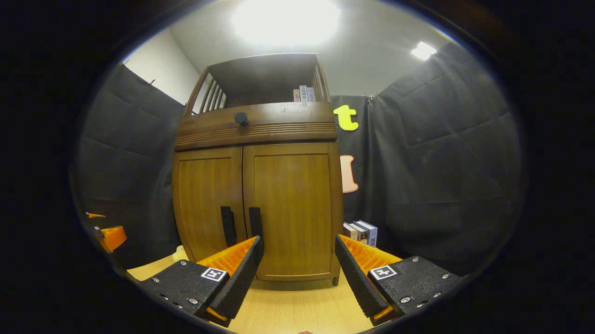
What is the distance between the camera and the brown wooden shoe cabinet at <256, 185>? -> 0.396 meters.
Where along the depth axis is point <216, 245>, counting from the camera? -> 0.364 meters.
Point <329, 208> is how far from the camera? -> 0.395 meters.
